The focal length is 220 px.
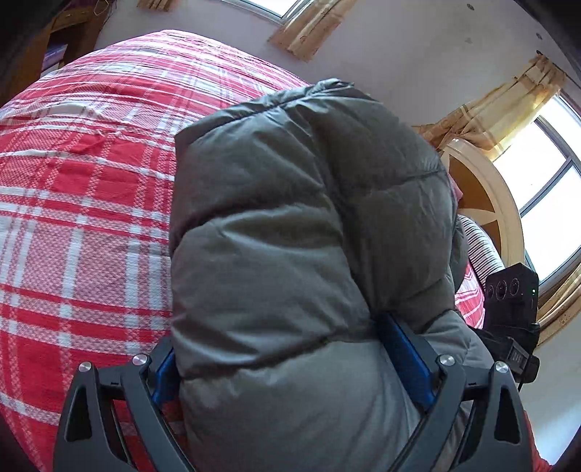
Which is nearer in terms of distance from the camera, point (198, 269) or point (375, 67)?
point (198, 269)

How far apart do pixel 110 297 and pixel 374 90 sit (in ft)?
8.557

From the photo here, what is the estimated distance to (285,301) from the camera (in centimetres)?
7.9

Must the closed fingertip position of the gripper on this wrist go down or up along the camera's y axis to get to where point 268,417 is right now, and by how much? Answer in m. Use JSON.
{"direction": "down", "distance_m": 0.020}

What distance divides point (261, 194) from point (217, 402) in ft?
0.270

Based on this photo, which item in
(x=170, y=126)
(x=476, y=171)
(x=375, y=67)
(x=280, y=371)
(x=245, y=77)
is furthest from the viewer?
(x=375, y=67)

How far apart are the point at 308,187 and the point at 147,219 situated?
11.1cm

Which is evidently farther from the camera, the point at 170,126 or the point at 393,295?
the point at 170,126

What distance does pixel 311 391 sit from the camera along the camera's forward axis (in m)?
0.065

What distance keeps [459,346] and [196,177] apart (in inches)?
6.40

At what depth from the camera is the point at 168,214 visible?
141 millimetres

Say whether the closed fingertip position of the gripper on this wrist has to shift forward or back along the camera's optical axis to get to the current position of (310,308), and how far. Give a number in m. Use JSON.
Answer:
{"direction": "back", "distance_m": 0.049}

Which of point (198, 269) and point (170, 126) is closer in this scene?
point (198, 269)

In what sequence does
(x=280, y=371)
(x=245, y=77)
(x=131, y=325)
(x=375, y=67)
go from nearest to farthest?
(x=280, y=371)
(x=131, y=325)
(x=245, y=77)
(x=375, y=67)

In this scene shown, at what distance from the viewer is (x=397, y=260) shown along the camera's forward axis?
0.102 metres

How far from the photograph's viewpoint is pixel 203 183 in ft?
0.303

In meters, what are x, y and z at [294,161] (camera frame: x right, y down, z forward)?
(0.001, -0.040, 0.095)

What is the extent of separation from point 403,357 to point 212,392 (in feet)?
0.265

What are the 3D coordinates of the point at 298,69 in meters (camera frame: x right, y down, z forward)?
(0.058, -1.678, 1.574)

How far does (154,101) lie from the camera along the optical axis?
8.17 inches

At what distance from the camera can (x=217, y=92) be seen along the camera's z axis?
0.322 meters

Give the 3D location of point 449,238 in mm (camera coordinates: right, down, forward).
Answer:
(87, -6, 103)

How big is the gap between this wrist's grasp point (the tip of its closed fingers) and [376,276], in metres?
0.054

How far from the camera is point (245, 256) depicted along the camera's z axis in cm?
8.0

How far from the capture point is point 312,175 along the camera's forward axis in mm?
97

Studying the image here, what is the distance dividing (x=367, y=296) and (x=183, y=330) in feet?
0.277

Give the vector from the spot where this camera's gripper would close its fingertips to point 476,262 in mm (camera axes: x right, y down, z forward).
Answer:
(958, 30, 744)
